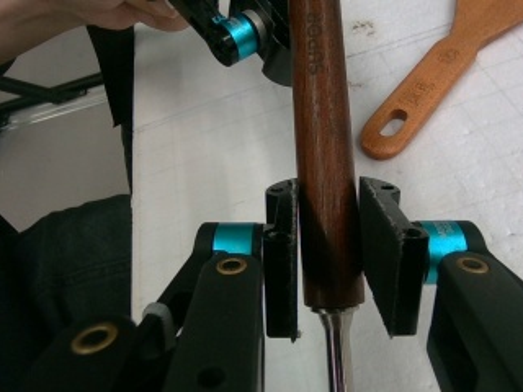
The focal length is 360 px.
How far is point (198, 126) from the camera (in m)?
0.227
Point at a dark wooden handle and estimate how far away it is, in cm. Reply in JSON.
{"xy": [329, 219], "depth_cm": 8.6}
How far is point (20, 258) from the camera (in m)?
0.279
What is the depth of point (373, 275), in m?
0.083
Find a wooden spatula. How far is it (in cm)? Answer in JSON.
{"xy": [486, 17], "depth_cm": 21.8}
